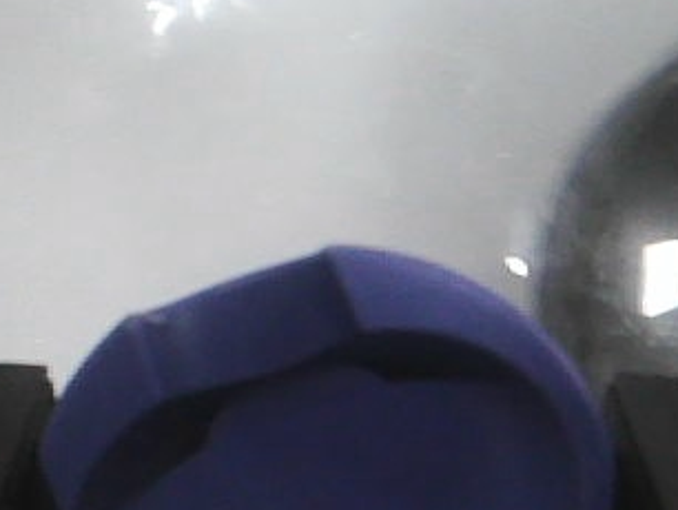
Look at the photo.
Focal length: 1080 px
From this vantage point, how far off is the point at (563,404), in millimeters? 97
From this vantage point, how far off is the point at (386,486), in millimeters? 104
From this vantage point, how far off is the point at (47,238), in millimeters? 328
